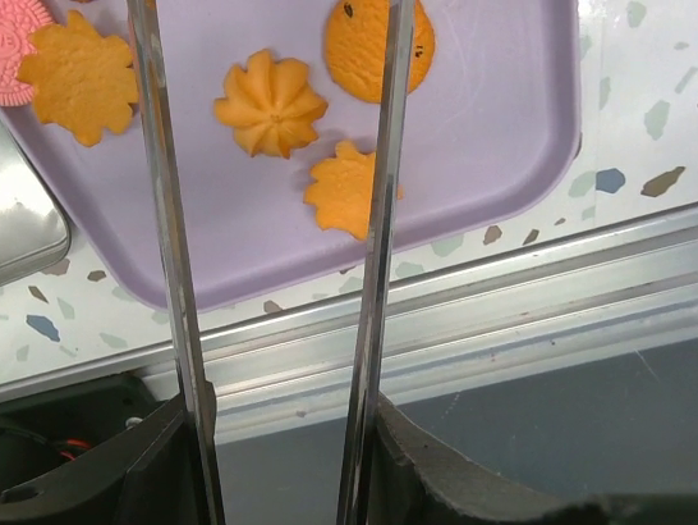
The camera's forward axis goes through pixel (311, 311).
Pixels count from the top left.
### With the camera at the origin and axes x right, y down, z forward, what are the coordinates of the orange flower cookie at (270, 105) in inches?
-0.6, -3.2, 7.7

